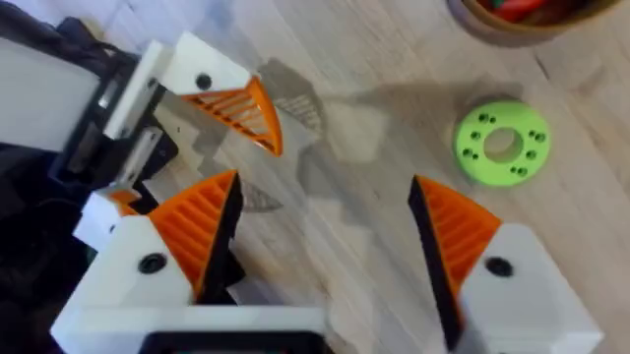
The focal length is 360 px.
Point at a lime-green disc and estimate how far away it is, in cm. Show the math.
Location: (499, 168)
Endpoints: (455, 143), (549, 143)
Size in the image = 549 - 455 = 94 px
Actual size ≈ 8.9 cm
Depth = focal length · actual size / size in the image = 360 · 8.9 / 94 = 34.1 cm
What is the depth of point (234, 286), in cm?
46.6
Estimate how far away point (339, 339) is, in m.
0.45
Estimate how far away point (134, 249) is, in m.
0.13
